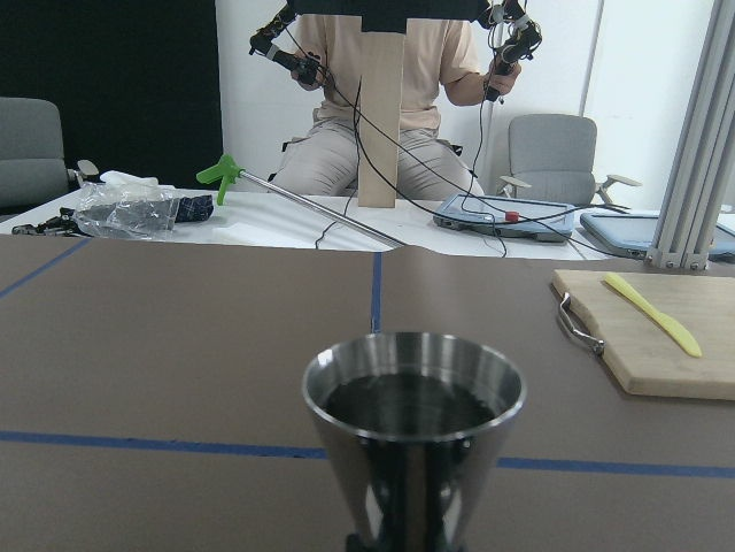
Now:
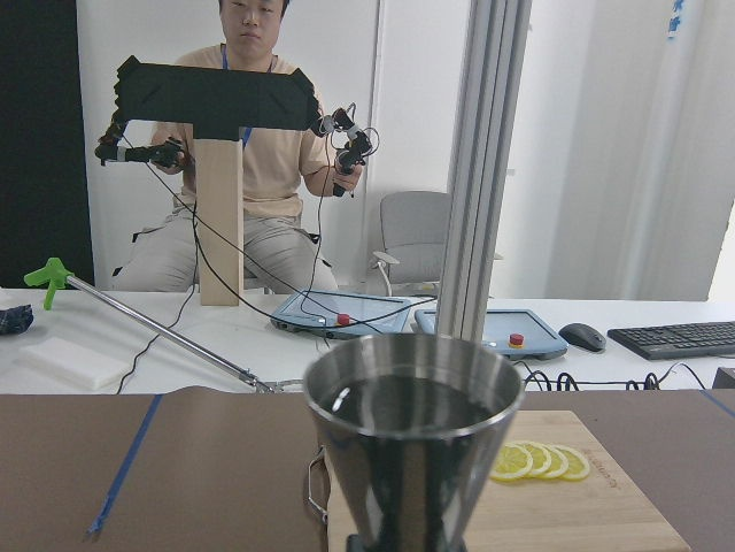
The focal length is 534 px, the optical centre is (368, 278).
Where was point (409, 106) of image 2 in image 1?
[544, 20]
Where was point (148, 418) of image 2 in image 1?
[377, 268]
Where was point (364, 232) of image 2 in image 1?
[487, 159]
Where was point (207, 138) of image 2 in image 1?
[375, 31]
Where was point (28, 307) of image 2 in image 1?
[210, 197]
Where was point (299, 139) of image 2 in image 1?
[441, 45]
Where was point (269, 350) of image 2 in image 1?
[438, 243]
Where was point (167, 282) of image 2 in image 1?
[317, 188]
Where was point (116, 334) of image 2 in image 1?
[289, 224]
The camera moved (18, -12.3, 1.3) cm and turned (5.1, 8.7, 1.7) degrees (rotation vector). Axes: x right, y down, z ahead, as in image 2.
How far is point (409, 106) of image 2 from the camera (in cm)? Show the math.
Match in image 1: (544, 20)
Lens distortion: small
With the camera's turn undone = (544, 20) rotated by (-5.1, -8.7, -1.7) degrees = (447, 81)
Disparity in x = 447 − 409 = 38 px
Pixels from centre = 447 − 368 = 79 px
Depth = (focal length × move right − pixels from centre × move ahead) / disparity = (534 × 18 − 79 × 1.3) / 38 = (9612 − 102.7) / 38 = 9509.3 / 38 = 250.2 cm
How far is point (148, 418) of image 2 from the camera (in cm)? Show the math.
Match in image 1: (377, 268)
Lens distortion: small
With the camera's turn undone = (377, 268) rotated by (-5.1, -8.7, -1.7) degrees = (296, 317)
Disparity in x = 296 − 148 = 148 px
Pixels from centre = 296 − 368 = -72 px
Depth = (focal length × move right − pixels from centre × move ahead) / disparity = (534 × 18 − (-72) × 1.3) / 148 = (9612 − (-93.6)) / 148 = 9705.6 / 148 = 65.6 cm
